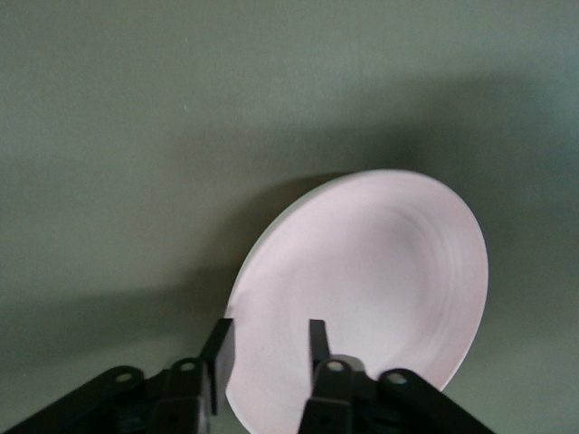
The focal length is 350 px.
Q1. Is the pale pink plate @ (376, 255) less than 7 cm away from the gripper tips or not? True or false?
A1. False

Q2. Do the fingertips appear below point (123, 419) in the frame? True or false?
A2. False

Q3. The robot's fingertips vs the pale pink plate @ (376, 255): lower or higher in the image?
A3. Lower

